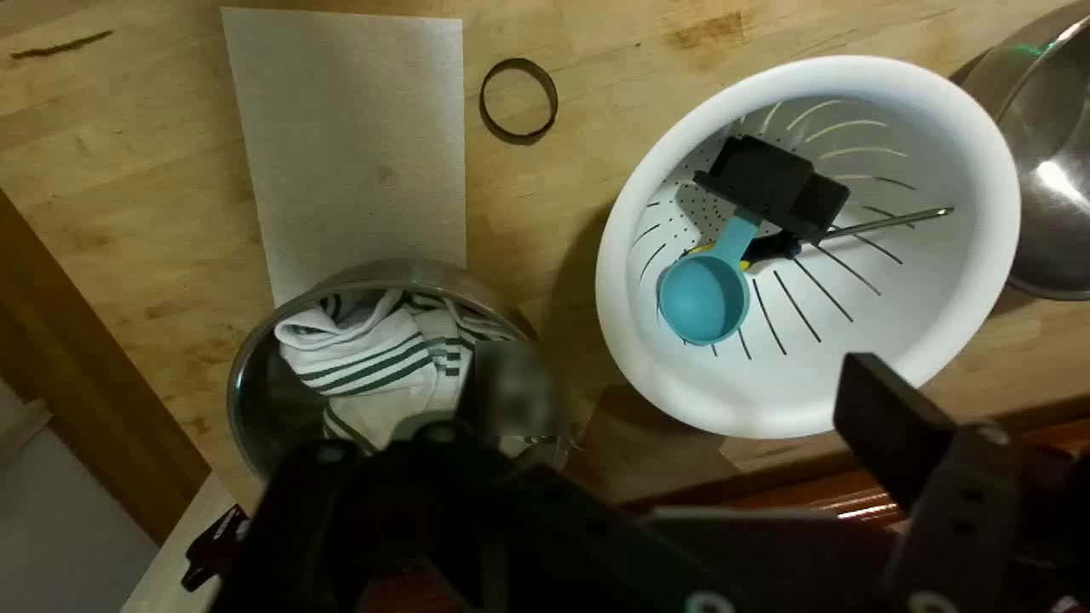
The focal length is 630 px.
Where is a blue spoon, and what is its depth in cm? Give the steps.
Position in the image: (702, 288)
Edge pixels: (698, 253), (747, 309)
Size in pixels = √((747 - 698)² + (309 - 253)²) = 74 px
Physical size ≈ 5.7 cm
Depth = focal length · physical size / size in pixels = 630 · 5.7 / 74 = 48.5 cm
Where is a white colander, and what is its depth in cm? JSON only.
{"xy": [887, 292], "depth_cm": 48.1}
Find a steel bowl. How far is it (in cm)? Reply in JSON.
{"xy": [1027, 75], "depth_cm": 38.7}
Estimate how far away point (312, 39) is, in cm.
47.7
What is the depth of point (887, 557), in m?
0.082
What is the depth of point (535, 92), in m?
0.495
